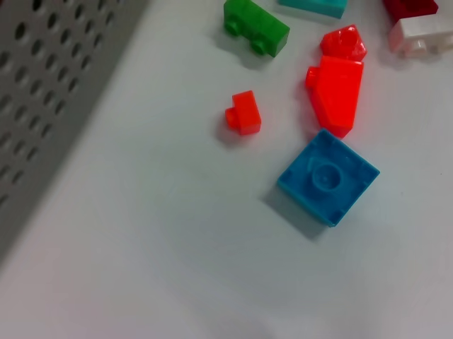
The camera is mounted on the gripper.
[request] distance from camera to the blue block near (326, 179)? Tell me briefly.
[reply] 190 mm.
[request] width of the red block near (333, 84)? Tell me briefly.
[reply] About 23 mm, judging by the image.
[request] Can you tell how far the red block near (333, 84) is from the camera? Tell me briefly.
[reply] That's 194 mm.
